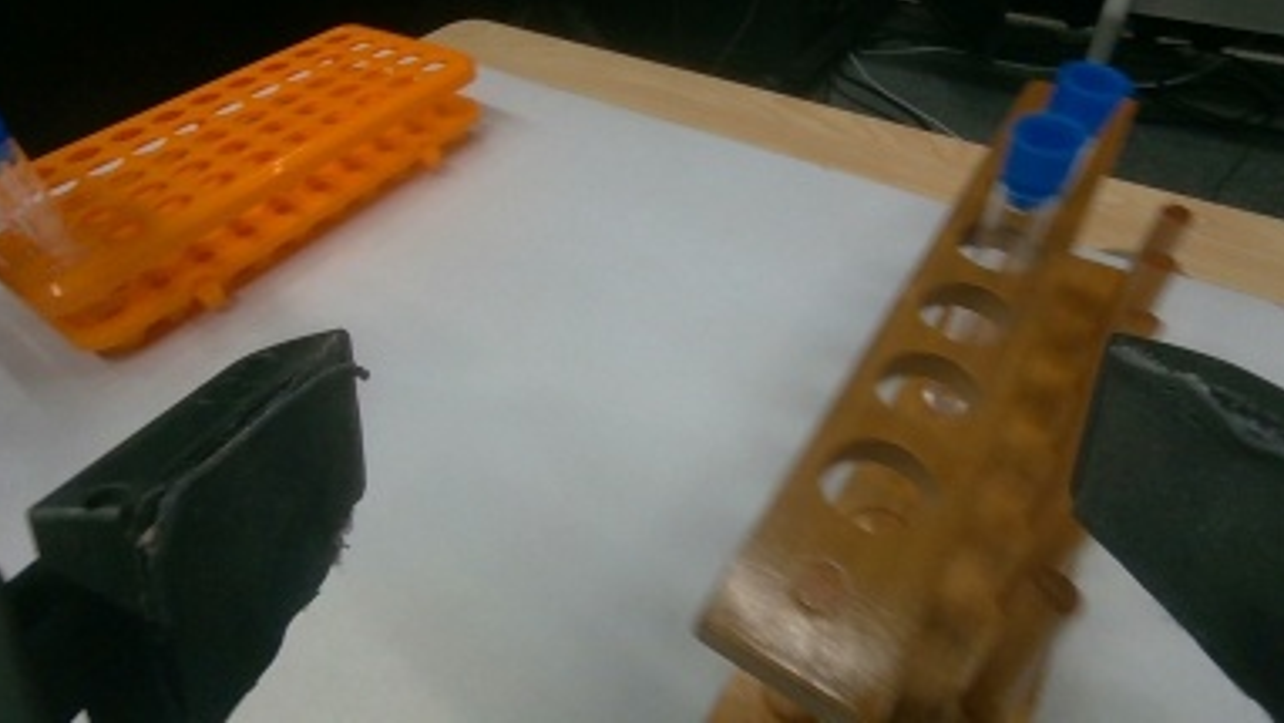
longest extent of the blue cap at (1043, 142): 2 centimetres
the blue cap at (1043, 142)–the orange rack at (203, 186) distance: 34 centimetres
